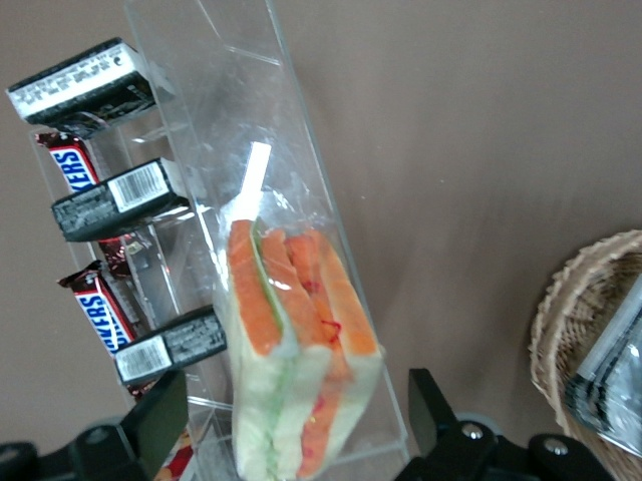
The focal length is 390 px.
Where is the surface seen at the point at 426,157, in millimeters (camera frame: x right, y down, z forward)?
(92, -76, 351)

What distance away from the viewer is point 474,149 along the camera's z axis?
0.349 meters

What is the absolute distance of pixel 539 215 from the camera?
0.352 m

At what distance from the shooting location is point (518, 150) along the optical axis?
34.8cm

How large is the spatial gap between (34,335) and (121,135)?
0.714 ft

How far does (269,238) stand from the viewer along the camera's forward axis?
0.179m

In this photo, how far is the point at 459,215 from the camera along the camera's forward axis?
0.355m

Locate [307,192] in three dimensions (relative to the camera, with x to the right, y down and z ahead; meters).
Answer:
(-0.010, -0.028, 0.226)

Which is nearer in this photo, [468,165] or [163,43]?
[163,43]

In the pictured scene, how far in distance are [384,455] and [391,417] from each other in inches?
0.99

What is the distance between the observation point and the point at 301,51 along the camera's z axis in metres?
0.346

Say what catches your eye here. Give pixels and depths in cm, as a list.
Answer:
- sandwich (300, 362): 11.5 cm

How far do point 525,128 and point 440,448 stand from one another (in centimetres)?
33.4

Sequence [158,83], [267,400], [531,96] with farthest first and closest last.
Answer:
[531,96]
[158,83]
[267,400]

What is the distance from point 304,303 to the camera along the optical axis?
13.4cm

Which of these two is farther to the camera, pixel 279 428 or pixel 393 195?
pixel 393 195

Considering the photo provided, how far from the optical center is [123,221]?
0.233m

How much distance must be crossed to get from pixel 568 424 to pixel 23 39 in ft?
1.923
